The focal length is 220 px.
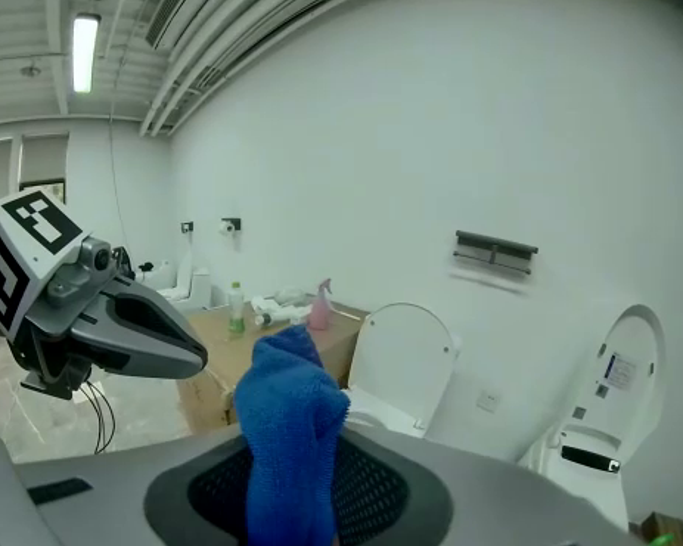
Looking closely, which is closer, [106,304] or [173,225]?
[106,304]

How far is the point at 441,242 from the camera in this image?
0.938 metres

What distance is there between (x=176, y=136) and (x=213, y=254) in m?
2.300

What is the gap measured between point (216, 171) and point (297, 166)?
1162 millimetres

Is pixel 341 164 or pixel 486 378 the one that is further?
pixel 341 164

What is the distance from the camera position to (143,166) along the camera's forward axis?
2.569m

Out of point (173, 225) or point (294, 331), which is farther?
point (173, 225)

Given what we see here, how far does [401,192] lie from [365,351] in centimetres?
72.1

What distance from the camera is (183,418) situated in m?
0.884

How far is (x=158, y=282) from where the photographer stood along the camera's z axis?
2.340 m

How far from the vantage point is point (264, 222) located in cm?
157.1

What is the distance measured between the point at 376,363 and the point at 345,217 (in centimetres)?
74.4

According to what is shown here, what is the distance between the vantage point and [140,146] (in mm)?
2483

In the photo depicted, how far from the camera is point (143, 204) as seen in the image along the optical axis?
264.9 cm

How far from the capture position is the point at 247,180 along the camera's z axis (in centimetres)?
166.8

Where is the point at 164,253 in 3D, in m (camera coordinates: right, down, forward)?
(-2.792, -0.424, 2.959)

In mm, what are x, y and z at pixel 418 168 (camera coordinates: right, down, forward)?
(341, -461, 968)

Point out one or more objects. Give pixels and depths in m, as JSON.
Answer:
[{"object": "lid", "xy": [403, 353], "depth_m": 0.786}, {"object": "cloth", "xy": [285, 453], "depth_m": 0.061}]
